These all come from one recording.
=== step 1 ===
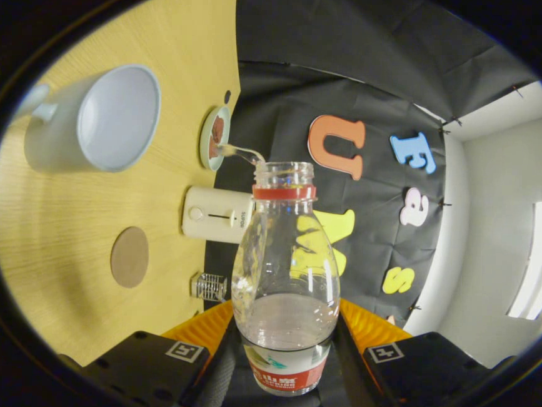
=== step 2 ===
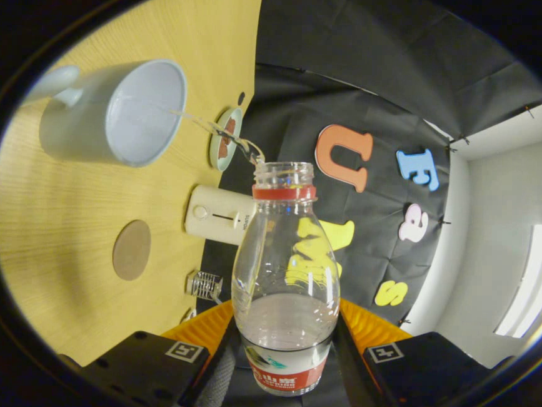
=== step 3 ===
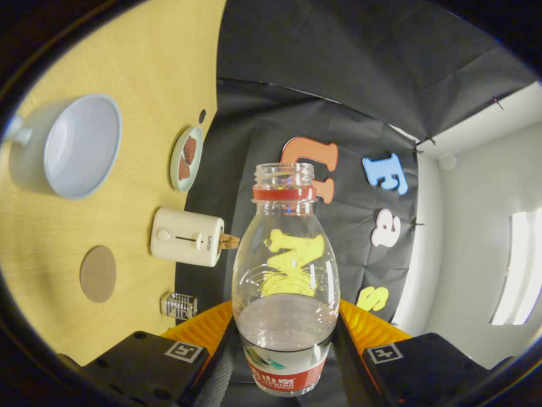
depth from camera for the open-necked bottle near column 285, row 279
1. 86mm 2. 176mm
1.
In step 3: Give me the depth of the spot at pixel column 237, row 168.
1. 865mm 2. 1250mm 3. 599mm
1.
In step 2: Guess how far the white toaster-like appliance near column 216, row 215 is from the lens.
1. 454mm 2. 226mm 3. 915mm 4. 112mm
1.
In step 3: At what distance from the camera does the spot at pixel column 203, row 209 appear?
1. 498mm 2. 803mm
2.
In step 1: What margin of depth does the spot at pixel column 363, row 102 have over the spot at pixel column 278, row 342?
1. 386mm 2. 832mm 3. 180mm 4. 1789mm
2.
